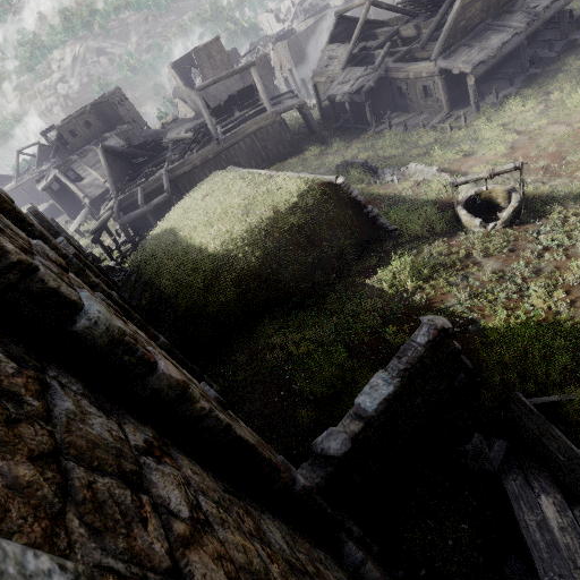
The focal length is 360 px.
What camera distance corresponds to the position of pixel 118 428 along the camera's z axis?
2060mm

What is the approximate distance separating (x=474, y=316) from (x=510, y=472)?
4188 mm

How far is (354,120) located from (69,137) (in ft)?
129

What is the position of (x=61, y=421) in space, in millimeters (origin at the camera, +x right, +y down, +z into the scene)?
(-996, 577, 1607)

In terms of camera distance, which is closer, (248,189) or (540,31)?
(248,189)

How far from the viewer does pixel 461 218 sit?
12.7 metres

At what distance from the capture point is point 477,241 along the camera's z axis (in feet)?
38.4

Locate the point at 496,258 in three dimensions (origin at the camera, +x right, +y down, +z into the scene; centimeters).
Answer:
(634, -96, 1095)

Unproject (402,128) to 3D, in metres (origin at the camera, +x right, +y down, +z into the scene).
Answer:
(7.80, -11.15, 24.91)

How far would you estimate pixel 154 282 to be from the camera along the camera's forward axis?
1350cm

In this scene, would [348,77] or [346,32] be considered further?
[346,32]

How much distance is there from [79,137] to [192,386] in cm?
5617

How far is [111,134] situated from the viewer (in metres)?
41.0

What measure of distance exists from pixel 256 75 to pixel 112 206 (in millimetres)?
15146

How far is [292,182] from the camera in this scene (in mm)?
13323

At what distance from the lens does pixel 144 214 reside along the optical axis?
26.9 meters

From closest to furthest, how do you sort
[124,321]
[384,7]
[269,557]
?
[269,557]
[124,321]
[384,7]

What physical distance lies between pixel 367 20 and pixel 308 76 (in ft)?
102

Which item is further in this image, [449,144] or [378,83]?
[378,83]

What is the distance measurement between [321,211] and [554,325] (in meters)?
7.47

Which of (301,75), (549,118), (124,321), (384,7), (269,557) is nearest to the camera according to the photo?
(269,557)

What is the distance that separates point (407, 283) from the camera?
1076 centimetres

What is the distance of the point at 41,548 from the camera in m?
0.95
